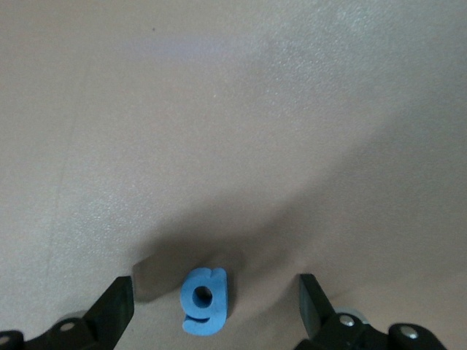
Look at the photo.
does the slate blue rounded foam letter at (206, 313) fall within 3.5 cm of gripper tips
yep

